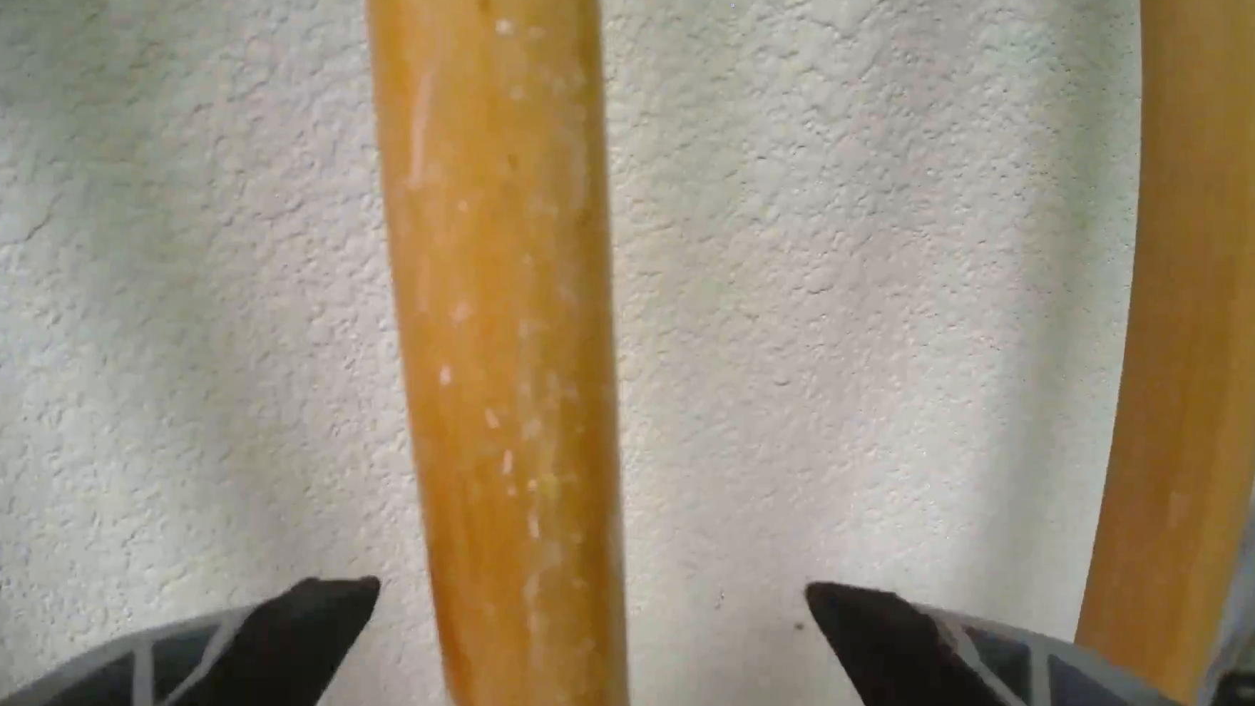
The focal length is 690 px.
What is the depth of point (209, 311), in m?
0.152
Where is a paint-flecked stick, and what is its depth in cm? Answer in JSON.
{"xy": [495, 301], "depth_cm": 5.9}
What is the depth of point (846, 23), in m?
0.163
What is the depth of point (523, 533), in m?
0.065
